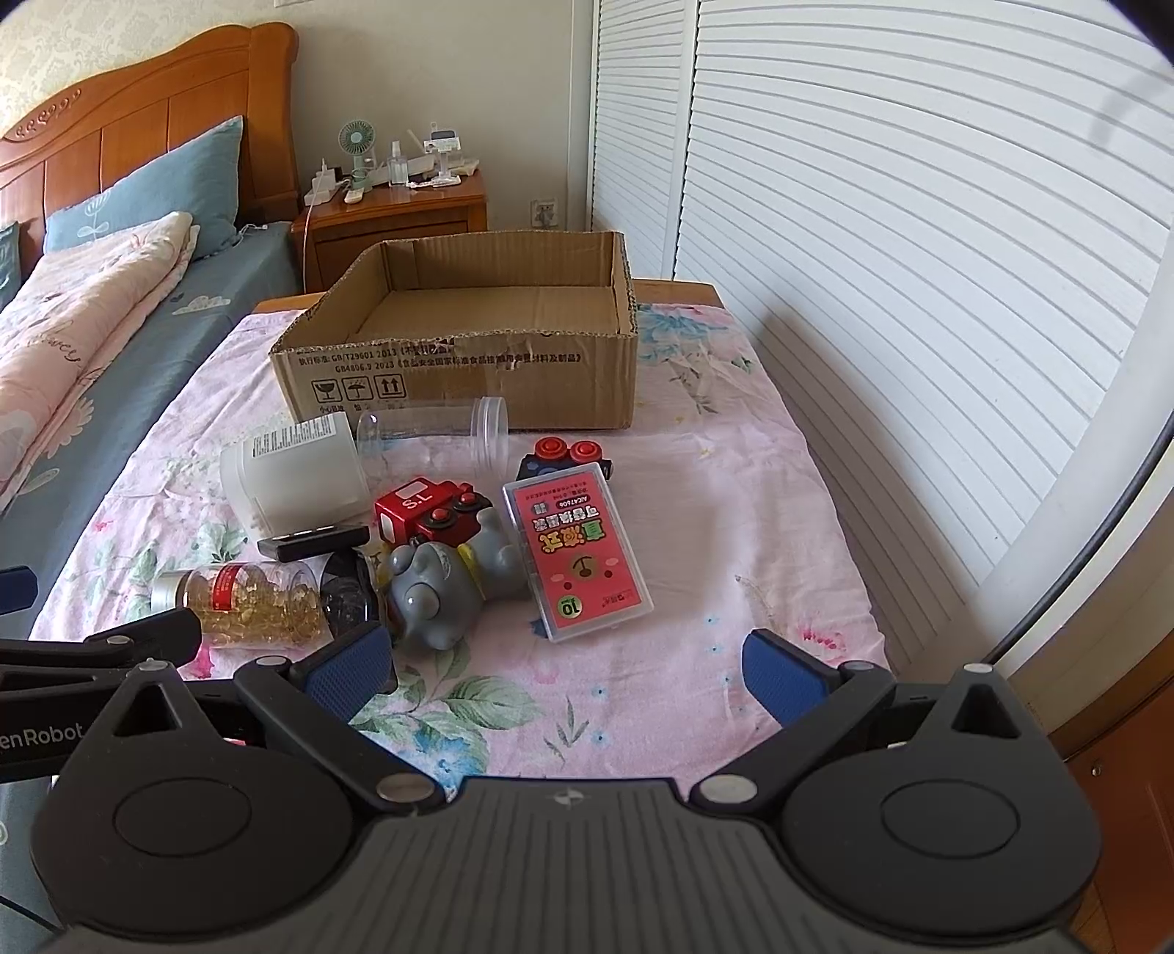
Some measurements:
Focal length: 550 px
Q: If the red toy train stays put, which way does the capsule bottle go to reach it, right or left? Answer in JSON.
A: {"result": "right"}
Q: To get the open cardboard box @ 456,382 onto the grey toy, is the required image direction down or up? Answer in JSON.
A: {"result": "down"}
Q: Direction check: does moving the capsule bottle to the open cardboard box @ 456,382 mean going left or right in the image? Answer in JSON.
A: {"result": "right"}
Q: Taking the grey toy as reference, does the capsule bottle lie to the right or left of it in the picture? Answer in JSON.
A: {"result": "left"}
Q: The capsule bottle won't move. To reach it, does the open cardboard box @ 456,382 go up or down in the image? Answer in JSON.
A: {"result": "down"}
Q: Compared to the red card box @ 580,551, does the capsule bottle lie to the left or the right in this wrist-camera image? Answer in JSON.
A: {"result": "left"}
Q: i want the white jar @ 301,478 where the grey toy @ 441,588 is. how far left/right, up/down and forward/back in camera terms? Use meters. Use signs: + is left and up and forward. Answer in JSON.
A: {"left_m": -0.094, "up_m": -0.054, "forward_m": -0.039}
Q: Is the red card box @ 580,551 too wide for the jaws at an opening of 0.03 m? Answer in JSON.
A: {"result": true}
